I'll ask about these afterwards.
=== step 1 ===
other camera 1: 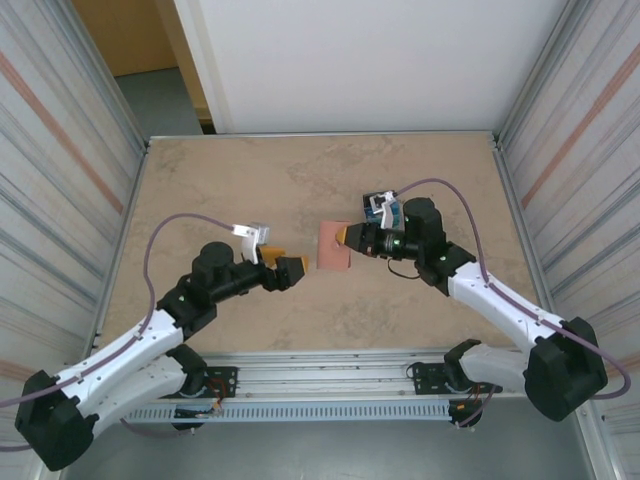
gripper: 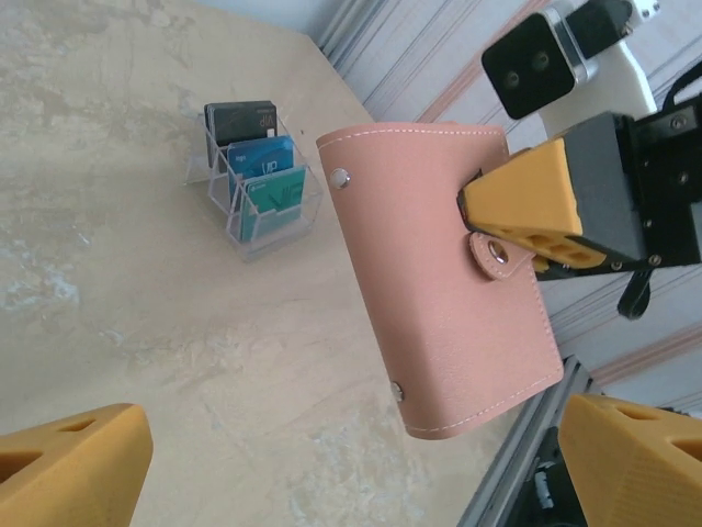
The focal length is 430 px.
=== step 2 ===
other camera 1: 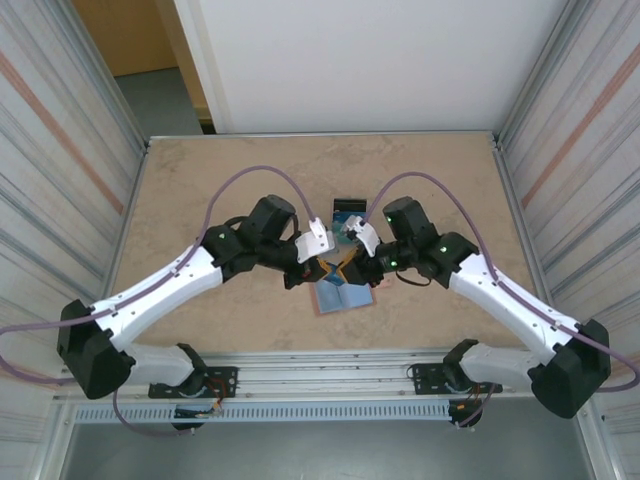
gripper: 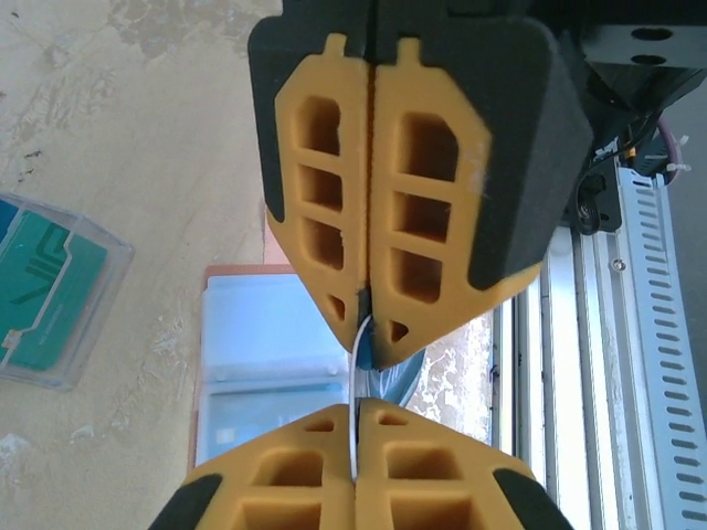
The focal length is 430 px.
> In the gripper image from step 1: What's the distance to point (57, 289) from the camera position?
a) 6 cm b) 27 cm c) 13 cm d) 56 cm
b
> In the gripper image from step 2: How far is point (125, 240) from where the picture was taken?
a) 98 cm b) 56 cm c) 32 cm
c
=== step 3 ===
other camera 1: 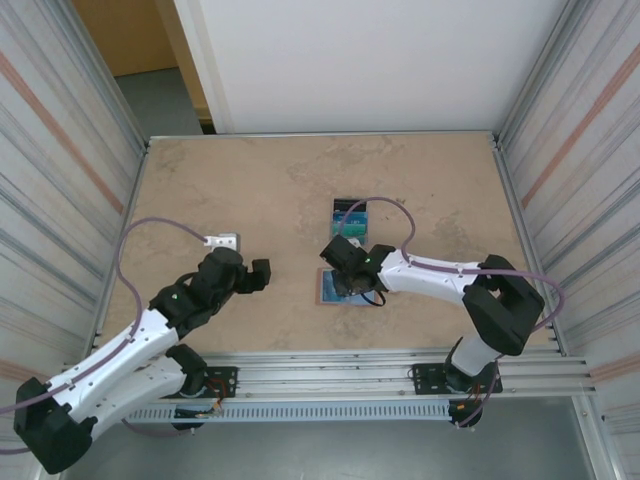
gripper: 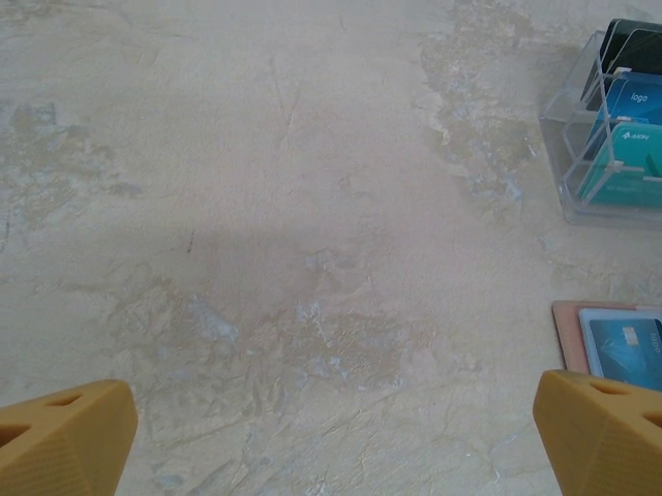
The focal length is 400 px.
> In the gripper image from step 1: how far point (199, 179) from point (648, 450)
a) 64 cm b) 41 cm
b
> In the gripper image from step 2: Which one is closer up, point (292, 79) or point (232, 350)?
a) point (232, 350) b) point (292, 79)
b
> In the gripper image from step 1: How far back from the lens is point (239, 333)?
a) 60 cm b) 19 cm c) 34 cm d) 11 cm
c
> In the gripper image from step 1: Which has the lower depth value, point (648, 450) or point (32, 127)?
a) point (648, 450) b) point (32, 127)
a
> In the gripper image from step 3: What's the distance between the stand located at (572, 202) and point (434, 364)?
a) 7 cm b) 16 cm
b
